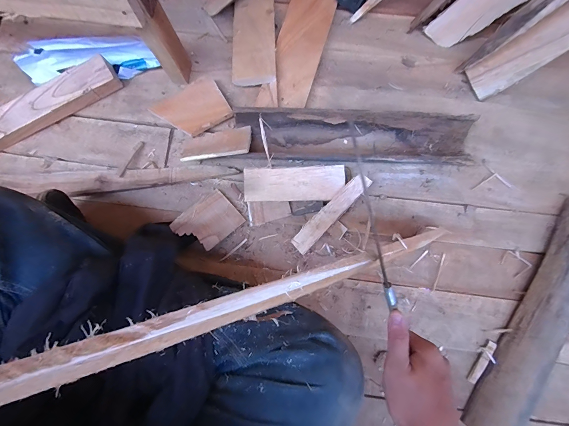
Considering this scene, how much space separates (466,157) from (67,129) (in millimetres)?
754

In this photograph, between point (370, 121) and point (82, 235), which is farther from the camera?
point (370, 121)

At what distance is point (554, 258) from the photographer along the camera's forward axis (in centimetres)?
49.2

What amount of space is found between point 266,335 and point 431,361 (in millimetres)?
177

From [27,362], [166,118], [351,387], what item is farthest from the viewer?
[166,118]

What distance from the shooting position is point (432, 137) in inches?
21.24

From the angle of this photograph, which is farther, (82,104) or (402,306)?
(82,104)

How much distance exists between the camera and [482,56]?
1.765 feet

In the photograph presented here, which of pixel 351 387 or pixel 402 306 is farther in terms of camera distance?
pixel 402 306

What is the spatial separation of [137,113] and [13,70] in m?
0.275

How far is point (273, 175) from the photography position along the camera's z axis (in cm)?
51.9

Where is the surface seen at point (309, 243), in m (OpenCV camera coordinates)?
(0.044, 0.054, 0.520)

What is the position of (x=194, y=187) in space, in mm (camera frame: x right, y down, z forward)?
(-171, -48, 558)

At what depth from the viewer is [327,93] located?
1.939 ft

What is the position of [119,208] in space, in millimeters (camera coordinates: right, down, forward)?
(-323, -8, 575)

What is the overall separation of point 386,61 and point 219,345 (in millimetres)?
608

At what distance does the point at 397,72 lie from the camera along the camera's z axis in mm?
599

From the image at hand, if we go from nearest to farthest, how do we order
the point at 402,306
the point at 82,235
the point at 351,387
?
the point at 351,387 → the point at 82,235 → the point at 402,306

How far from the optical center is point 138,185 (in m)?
0.551

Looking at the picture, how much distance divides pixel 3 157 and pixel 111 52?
292 millimetres

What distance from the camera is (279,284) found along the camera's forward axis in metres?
0.235

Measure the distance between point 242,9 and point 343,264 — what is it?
0.578 meters

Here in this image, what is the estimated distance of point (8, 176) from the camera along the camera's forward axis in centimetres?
55.7
